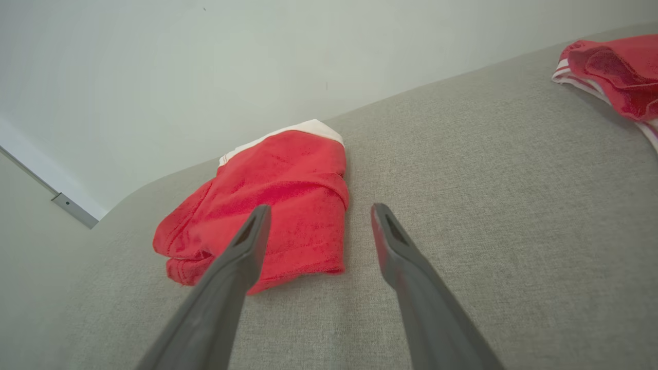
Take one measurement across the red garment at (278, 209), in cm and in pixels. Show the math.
Actual size ≈ 16.3 cm
Opposite edges: (153, 239), (348, 193)
Size in the image = √((348 − 153)² + (239 − 193)²) = 200 px
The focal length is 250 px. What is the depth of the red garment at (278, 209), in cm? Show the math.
Depth = focal length × actual size / size in the image = 250 × 16.3 / 200 = 20.4 cm
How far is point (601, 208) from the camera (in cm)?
13.4
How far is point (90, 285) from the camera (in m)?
0.289
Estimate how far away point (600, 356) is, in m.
0.098
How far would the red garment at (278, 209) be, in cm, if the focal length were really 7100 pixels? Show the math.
Depth = focal length × actual size / size in the image = 7100 × 16.3 / 200 = 578.6 cm
